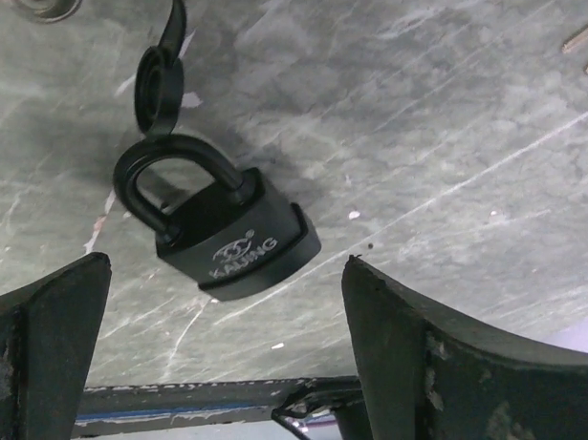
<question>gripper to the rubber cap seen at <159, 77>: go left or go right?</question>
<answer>left</answer>
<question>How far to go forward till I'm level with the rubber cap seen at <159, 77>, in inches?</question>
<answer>around 0.4 in</answer>
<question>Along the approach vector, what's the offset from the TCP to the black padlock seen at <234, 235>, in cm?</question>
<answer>around 1.2 cm</answer>
